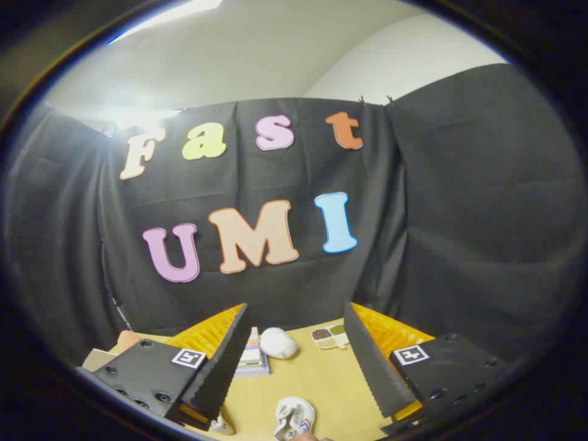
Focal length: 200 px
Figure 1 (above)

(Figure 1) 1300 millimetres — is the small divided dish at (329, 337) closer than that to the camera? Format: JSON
{"estimate": true}
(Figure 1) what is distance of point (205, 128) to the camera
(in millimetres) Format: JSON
{"estimate_mm": 945}
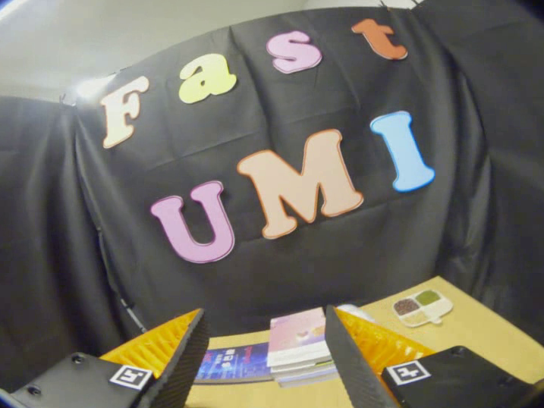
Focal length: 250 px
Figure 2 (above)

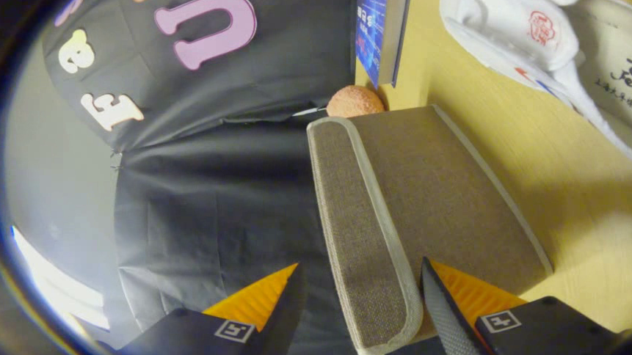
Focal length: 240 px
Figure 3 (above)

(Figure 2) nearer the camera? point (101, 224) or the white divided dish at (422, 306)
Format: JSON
{"estimate": "white divided dish at (422, 306)"}
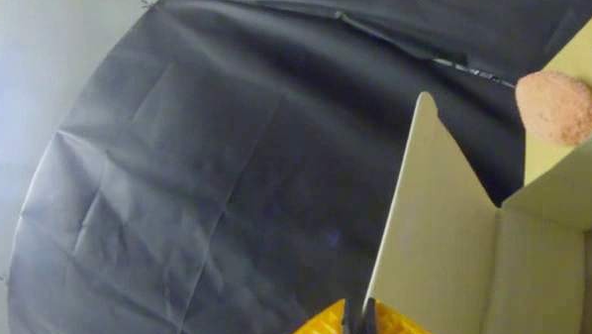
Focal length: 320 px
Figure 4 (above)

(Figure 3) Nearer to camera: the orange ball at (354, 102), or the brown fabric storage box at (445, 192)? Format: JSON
{"estimate": "brown fabric storage box"}
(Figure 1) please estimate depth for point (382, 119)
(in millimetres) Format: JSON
{"estimate_mm": 1081}
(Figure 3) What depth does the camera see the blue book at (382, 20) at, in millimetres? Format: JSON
{"estimate_mm": 283}
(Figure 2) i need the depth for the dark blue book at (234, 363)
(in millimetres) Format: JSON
{"estimate_mm": 546}
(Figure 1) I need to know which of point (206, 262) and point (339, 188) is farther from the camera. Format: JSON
{"estimate": "point (339, 188)"}
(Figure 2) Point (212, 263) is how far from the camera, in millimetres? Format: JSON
{"estimate_mm": 903}
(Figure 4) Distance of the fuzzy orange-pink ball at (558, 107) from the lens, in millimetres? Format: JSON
{"estimate_mm": 380}
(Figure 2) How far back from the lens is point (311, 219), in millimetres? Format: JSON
{"estimate_mm": 851}
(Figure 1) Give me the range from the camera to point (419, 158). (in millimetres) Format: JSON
{"estimate_mm": 922}
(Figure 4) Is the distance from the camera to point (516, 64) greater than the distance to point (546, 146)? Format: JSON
{"estimate": true}
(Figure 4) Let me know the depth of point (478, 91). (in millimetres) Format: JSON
{"estimate_mm": 803}
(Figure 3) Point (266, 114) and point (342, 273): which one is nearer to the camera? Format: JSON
{"estimate": "point (342, 273)"}
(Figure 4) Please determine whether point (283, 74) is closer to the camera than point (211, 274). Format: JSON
{"estimate": false}
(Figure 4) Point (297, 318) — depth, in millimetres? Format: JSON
{"estimate_mm": 595}
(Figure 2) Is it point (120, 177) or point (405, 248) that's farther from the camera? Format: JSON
{"estimate": "point (120, 177)"}
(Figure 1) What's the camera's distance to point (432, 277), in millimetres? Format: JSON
{"estimate_mm": 804}
